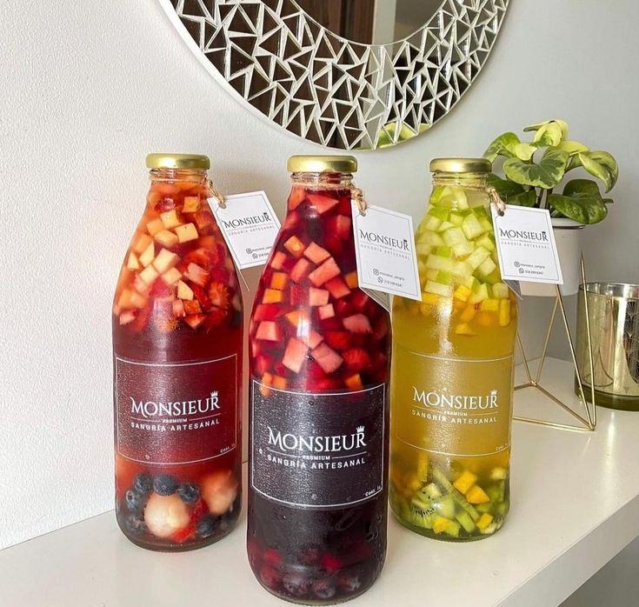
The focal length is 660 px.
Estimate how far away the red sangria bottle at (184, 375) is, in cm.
61.7
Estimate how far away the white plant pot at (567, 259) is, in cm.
101.4
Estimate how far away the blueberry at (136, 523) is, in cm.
62.9
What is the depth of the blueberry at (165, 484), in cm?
61.7
